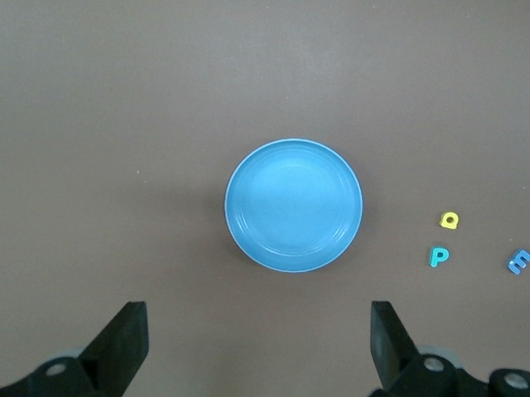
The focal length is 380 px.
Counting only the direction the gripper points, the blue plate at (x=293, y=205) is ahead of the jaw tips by 39.8 centimetres.
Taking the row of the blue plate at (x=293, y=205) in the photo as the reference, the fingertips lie below it.
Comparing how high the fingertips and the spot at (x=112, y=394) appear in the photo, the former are higher.
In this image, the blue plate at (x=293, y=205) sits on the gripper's right.
